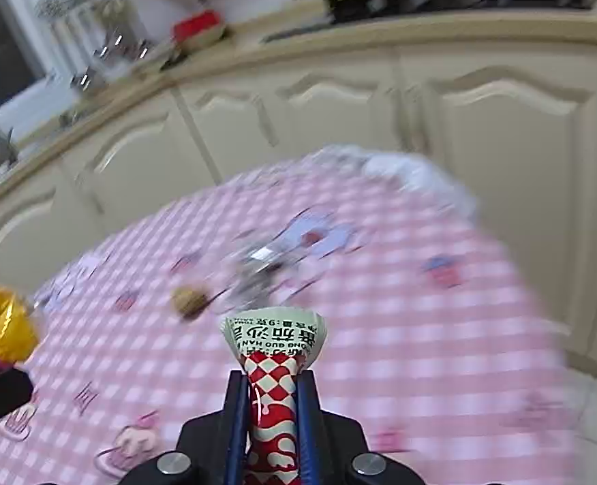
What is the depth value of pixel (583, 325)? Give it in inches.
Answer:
29
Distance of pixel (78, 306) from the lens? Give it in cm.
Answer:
39
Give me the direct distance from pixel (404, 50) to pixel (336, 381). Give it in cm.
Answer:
64
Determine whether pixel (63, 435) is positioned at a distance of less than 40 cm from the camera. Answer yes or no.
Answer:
yes
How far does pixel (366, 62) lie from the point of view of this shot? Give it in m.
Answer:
0.75
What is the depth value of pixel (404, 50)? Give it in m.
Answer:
0.68
